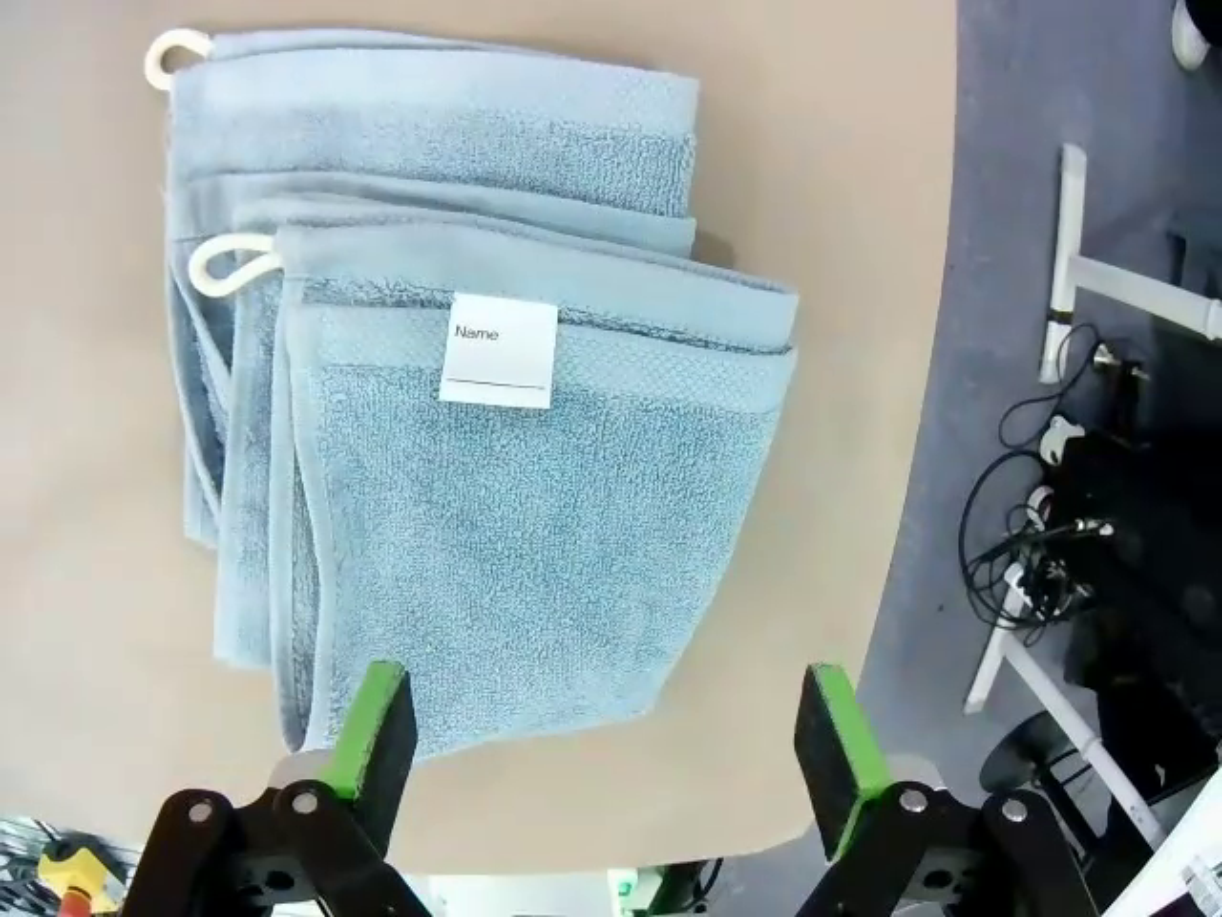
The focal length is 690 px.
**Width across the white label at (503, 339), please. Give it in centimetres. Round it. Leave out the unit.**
3

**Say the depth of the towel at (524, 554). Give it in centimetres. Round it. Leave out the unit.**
23

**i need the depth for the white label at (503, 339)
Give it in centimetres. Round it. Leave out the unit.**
20

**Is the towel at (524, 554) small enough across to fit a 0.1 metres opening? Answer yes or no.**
No.

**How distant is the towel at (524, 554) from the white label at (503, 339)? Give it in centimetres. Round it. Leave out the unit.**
7

